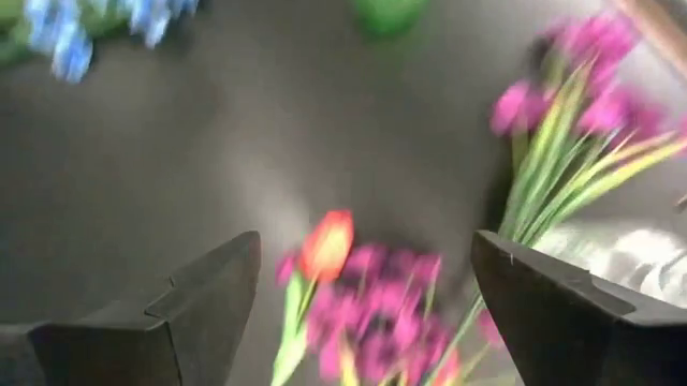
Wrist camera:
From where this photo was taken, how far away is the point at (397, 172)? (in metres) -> 0.296 m, roughly.
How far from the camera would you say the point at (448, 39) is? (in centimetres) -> 30.4 cm from the camera.
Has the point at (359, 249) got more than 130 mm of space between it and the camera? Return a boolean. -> true
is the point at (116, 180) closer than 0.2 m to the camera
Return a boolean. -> false
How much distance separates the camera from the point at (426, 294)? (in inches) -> Around 11.1 in.
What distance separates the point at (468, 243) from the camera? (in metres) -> Looks like 0.284 m.
